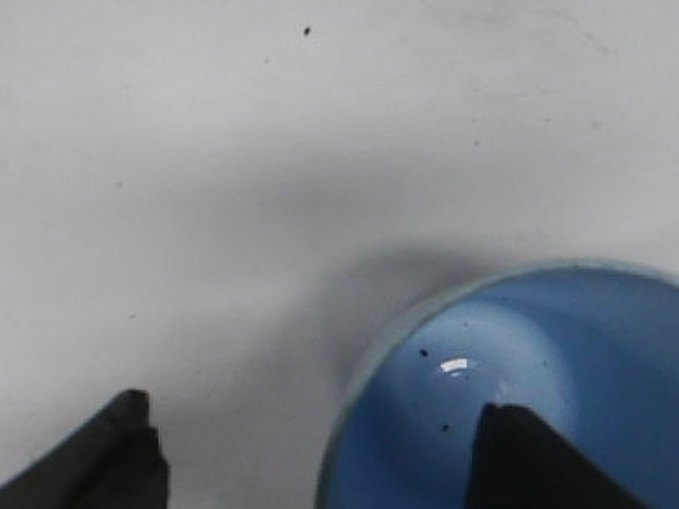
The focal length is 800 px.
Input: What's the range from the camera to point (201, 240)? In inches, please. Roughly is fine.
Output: ~8 in
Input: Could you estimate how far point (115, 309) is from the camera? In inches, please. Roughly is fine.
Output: ~7 in
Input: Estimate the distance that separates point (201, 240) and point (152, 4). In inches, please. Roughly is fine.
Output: ~2 in
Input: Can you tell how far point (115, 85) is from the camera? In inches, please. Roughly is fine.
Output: ~8 in
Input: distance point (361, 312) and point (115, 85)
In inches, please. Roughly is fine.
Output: ~3 in
